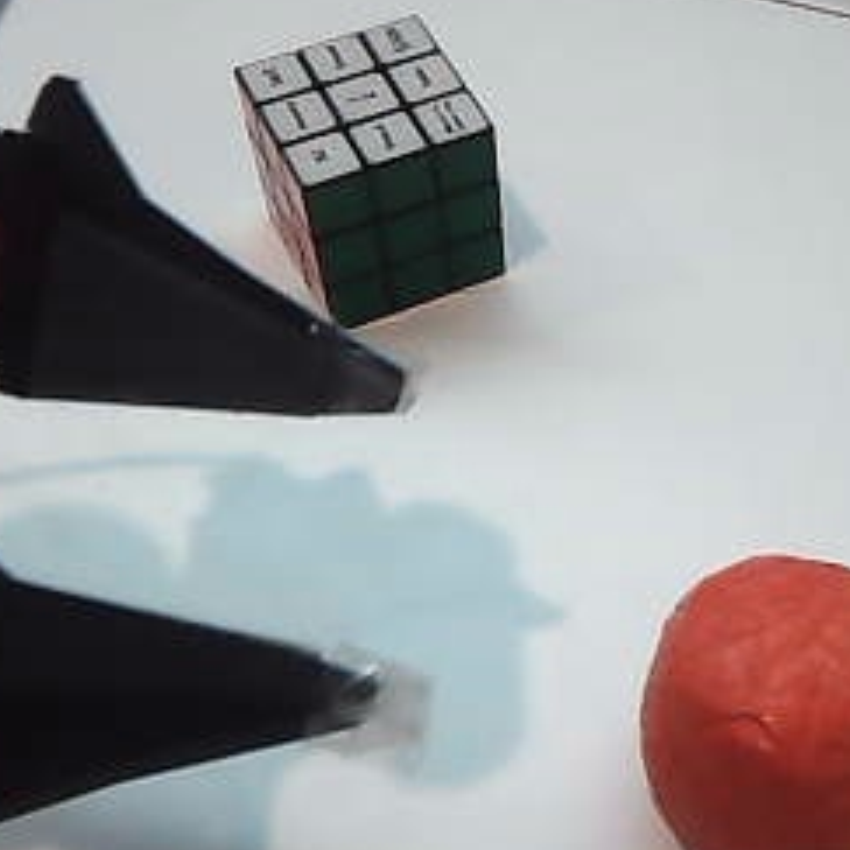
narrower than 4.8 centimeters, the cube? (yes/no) no
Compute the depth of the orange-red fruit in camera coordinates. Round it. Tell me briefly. The orange-red fruit sits about 32 centimeters away.
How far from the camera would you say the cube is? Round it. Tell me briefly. I'd estimate 44 centimeters.
